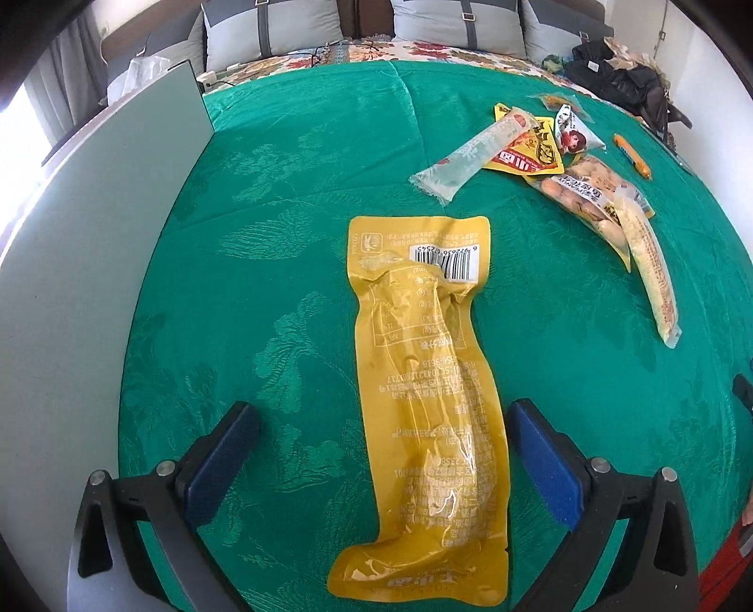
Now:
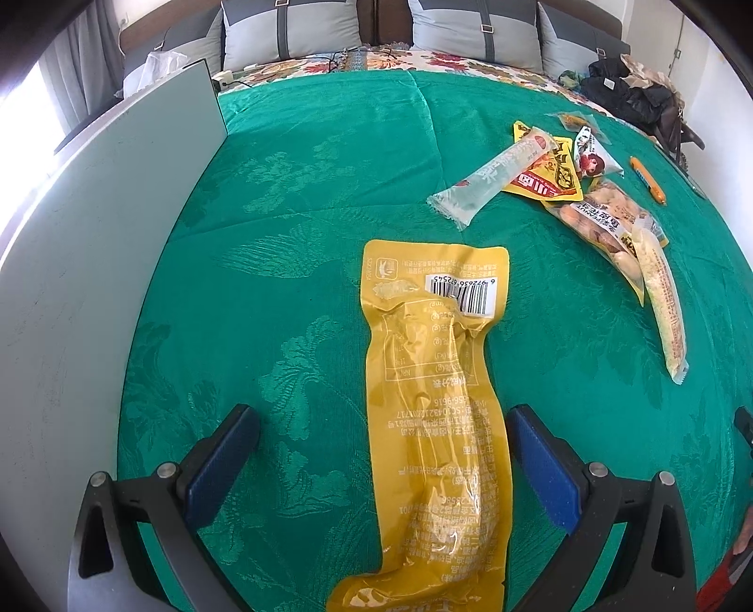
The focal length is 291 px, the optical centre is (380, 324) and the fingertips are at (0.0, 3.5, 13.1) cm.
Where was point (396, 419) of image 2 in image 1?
[386, 383]
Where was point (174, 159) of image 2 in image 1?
[164, 156]
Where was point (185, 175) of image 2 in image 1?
[175, 172]
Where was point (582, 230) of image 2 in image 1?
[565, 201]
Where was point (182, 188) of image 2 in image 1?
[172, 185]
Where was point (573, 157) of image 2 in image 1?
[555, 135]
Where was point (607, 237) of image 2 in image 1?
[589, 207]
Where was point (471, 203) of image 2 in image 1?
[453, 180]
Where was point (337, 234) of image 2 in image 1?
[324, 215]
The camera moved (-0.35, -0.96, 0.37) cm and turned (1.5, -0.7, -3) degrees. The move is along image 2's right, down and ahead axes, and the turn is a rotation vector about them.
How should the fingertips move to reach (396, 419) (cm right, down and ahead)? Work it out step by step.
Match in image 1: (386, 383)
Lens distortion: too large to triangulate
Estimated depth ~ 9.5 cm
Right of the camera = (x - centre x) * depth / focal length = (396 - 380) * 9.5 / 291 = 0.5 cm
Down from the camera = (y - centre y) * depth / focal length = (419 - 324) * 9.5 / 291 = 3.1 cm
Offset = (right, down, depth) - fingertips = (0.5, 3.1, 9.5) - (0.0, 3.5, 13.1) = (0.5, -0.4, -3.6) cm
Between the fingers? maybe
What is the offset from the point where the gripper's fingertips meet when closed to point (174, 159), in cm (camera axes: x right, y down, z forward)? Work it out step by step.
Match in image 1: (164, 156)
Lens distortion: too large to triangulate
Estimated depth ~ 15.5 cm
Right of the camera ~ -15.9 cm
Down from the camera ~ -12.7 cm
Offset = (right, down, depth) - fingertips = (-15.9, -12.7, 15.5) - (0.0, 3.5, 13.1) = (-15.9, -16.2, 2.4) cm
Between the fingers? no
